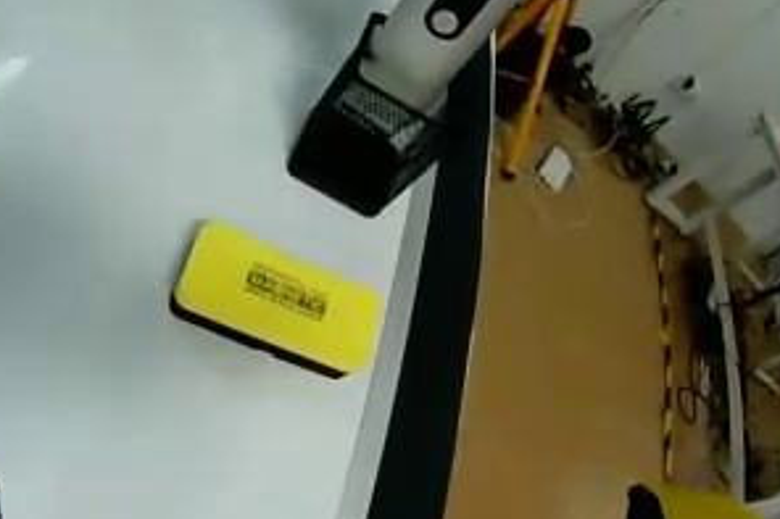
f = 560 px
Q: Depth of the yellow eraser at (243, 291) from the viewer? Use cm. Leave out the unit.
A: 28.7
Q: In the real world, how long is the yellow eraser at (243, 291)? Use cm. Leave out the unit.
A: 11.1
